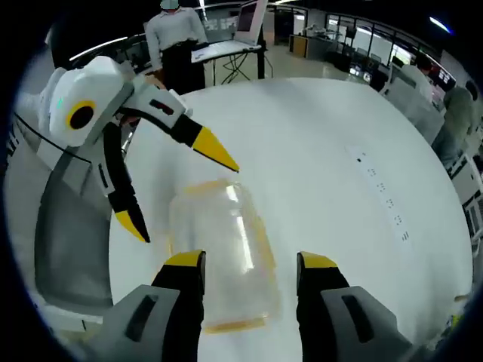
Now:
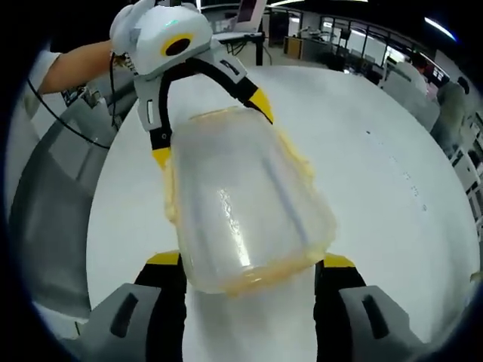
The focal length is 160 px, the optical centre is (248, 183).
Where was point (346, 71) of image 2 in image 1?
[352, 70]
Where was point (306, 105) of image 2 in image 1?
[299, 130]
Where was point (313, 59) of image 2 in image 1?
[319, 58]
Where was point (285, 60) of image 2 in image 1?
[290, 59]
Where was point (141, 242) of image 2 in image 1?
[156, 260]
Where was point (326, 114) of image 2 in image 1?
[318, 140]
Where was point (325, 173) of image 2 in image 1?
[305, 207]
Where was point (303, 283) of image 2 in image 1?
[274, 297]
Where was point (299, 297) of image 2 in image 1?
[270, 307]
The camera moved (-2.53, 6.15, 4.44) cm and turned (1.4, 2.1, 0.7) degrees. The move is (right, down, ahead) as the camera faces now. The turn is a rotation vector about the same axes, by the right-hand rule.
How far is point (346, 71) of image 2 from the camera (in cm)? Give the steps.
Match in image 1: (352, 70)
Lens distortion: too large to triangulate
Estimated depth ~ 325.0 cm
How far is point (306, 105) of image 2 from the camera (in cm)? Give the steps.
Match in image 1: (299, 130)
Lens distortion: too large to triangulate
Estimated depth ~ 32.7 cm
